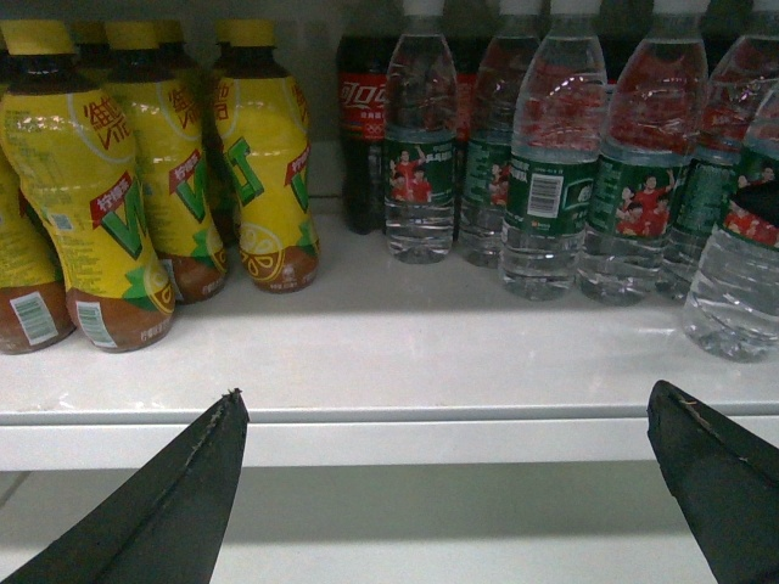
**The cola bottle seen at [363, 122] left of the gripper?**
yes

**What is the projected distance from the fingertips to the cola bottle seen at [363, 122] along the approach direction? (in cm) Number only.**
40.5

